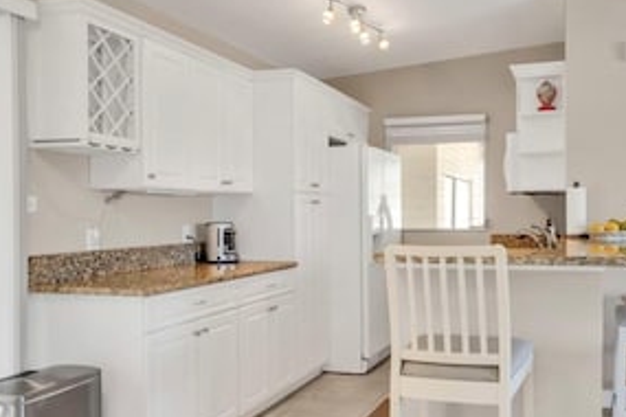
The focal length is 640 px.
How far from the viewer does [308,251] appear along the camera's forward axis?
15.4 feet

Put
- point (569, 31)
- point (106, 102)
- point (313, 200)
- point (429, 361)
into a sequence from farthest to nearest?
point (313, 200) → point (569, 31) → point (106, 102) → point (429, 361)

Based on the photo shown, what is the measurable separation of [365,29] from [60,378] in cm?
288

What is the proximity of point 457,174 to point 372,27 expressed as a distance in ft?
5.56

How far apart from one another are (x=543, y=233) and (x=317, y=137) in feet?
6.22

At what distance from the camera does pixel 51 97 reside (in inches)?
126

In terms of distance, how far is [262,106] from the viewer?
4675mm

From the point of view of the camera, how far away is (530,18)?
4612 mm

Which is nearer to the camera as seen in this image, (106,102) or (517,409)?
(517,409)

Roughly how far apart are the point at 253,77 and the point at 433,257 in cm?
303

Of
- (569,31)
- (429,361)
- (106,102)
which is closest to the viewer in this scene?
(429,361)

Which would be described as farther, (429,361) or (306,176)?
(306,176)

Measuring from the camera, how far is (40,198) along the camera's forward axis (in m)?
3.30

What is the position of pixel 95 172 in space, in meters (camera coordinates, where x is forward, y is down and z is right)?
(3.60, -0.19, -1.14)

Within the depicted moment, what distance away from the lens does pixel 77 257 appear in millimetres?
3489

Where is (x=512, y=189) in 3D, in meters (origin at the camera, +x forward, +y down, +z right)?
(4.71, -0.14, 1.54)

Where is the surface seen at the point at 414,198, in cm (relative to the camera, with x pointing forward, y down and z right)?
(584, -9, 96)

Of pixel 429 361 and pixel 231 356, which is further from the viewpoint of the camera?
pixel 231 356

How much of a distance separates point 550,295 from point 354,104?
3470 mm

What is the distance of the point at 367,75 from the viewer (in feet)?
19.9

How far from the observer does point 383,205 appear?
532 centimetres

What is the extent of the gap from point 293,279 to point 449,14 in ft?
7.12

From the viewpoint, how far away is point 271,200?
461 cm
